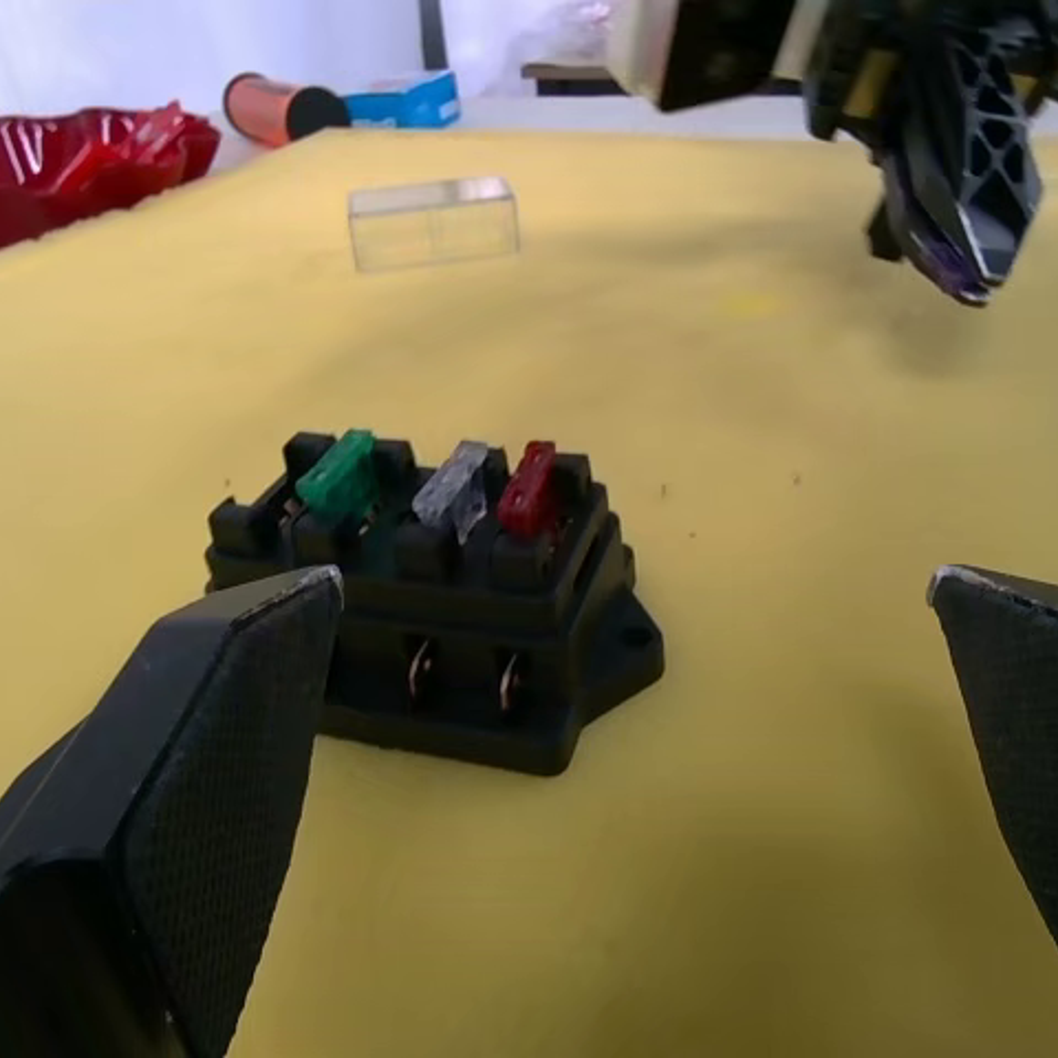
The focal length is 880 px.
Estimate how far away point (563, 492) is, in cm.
14.2
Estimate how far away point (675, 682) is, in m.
0.143
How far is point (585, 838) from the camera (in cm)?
11.9
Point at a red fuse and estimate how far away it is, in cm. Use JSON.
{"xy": [527, 508], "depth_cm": 12.9}
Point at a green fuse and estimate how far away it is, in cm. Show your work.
Location: (338, 490)
Edge pixels: (324, 455), (374, 505)
Size in pixels = √((374 - 324)² + (505 - 455)²) = 71 px
True size ≈ 1.2 cm
Distance = focal length × true size / size in pixels = 880 × 1.2 / 71 = 14.9 cm
